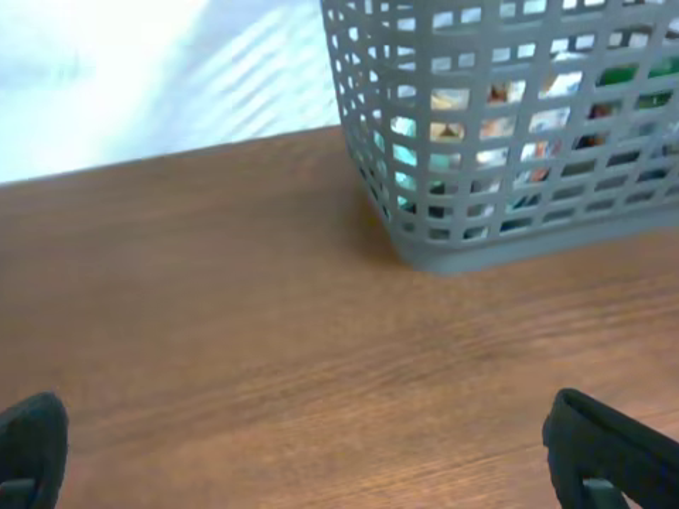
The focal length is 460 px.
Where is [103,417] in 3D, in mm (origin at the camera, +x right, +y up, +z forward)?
(-164, -114, 312)

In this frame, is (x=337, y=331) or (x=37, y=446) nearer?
(x=37, y=446)

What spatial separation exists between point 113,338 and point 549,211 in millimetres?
361

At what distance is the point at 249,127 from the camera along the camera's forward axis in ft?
2.029

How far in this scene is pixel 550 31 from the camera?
25.3 cm

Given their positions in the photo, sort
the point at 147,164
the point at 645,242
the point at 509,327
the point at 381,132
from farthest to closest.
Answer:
the point at 147,164, the point at 645,242, the point at 509,327, the point at 381,132

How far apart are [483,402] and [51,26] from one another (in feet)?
1.878

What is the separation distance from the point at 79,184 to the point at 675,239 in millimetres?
647

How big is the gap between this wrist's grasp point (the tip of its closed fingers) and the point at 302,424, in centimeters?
22.1

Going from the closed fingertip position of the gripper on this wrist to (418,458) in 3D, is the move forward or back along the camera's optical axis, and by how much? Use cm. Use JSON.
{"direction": "forward", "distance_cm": 18.5}

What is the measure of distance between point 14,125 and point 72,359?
360 mm

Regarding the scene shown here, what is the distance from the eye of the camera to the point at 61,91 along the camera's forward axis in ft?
1.752

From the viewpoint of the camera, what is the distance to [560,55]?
0.270m

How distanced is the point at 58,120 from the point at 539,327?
582mm

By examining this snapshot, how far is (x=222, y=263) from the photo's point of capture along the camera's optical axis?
16.96 inches

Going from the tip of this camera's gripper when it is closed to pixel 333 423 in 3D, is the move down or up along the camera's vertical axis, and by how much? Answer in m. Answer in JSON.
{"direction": "down", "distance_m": 0.077}

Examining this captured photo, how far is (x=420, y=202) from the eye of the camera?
0.343 m

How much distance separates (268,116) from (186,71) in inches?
4.58

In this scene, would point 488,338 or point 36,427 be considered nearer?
point 36,427

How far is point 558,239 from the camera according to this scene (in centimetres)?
40.2

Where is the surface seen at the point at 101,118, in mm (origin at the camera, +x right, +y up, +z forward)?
(-299, 171, 564)

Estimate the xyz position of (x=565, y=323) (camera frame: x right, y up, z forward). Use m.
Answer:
(0.171, -0.052, 0.353)

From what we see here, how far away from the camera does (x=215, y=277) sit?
416 mm

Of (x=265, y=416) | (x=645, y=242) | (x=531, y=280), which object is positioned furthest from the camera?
(x=645, y=242)

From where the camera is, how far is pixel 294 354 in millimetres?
346

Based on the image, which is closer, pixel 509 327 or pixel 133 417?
pixel 133 417

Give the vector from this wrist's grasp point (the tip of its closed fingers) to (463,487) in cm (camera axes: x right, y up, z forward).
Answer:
(7.6, -10.1, 17.1)
